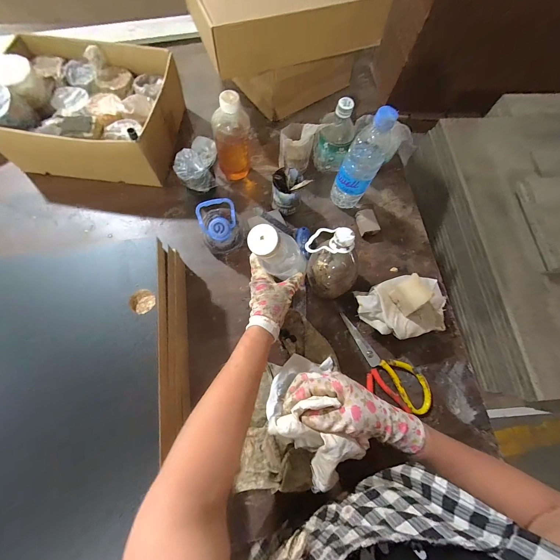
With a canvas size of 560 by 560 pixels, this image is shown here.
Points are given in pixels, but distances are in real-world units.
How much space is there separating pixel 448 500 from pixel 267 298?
0.29 meters

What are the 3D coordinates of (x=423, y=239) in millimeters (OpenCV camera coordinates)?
(305, -87, 560)

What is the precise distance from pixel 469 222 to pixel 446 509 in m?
0.69

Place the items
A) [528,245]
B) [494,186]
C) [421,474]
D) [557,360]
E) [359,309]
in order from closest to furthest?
1. [421,474]
2. [359,309]
3. [557,360]
4. [528,245]
5. [494,186]

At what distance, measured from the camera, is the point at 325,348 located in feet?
1.53

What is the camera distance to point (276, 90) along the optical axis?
0.58 m

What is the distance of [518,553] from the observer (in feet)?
0.60

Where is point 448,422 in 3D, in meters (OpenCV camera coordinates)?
(0.285, 0.240, 0.447)

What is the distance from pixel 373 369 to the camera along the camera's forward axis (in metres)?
0.47

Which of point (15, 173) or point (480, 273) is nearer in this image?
point (15, 173)

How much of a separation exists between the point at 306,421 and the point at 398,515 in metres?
0.11

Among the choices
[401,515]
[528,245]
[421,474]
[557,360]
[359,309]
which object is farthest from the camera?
[528,245]

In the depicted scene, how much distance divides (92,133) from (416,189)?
92.3 cm

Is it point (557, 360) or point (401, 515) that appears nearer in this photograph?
point (401, 515)

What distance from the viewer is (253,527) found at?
0.40 m

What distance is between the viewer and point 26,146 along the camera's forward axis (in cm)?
50.5

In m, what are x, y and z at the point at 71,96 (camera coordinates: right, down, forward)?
(-0.419, -0.370, 0.533)

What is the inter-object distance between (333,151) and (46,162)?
591 millimetres

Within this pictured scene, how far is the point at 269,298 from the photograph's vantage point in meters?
0.39

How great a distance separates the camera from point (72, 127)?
0.47 m

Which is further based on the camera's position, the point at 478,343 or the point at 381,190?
the point at 478,343

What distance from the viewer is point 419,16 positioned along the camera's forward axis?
1155mm

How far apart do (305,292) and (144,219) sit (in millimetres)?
367
